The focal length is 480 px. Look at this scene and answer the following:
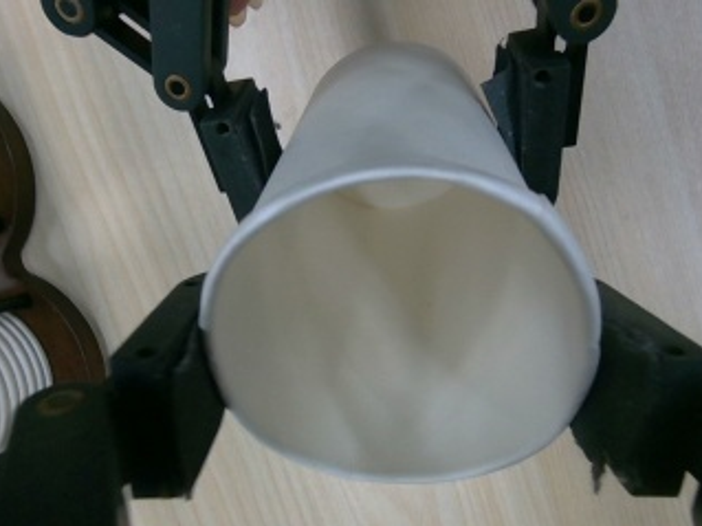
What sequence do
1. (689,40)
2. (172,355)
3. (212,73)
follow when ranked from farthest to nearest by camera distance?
(689,40)
(212,73)
(172,355)

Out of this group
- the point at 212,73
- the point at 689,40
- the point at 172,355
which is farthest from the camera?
the point at 689,40

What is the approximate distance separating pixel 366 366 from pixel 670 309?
0.149 meters

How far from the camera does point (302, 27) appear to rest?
0.628ft

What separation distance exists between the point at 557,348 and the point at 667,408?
0.052 feet

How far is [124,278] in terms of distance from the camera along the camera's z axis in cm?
22.4

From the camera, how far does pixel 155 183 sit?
214mm

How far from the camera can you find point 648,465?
6.6 centimetres

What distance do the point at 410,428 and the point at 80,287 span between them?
205mm

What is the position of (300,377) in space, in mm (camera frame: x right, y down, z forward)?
(-9, 20, 84)

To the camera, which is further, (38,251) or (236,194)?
(38,251)

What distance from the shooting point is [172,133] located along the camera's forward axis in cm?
20.8

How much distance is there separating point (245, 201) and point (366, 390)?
51 mm

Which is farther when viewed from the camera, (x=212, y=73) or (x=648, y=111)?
(x=648, y=111)

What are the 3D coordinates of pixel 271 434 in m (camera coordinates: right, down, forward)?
(-0.013, 0.028, 0.078)

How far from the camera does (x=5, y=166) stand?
216 millimetres

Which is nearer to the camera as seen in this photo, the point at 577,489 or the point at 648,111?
the point at 648,111

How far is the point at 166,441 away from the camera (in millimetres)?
64

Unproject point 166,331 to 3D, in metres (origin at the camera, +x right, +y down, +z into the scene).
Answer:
(-0.027, 0.010, 0.069)

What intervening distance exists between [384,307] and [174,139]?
0.501 ft

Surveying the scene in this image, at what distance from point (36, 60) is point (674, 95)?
0.265 m

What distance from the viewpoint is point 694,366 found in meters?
0.060

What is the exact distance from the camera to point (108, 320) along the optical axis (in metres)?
0.229
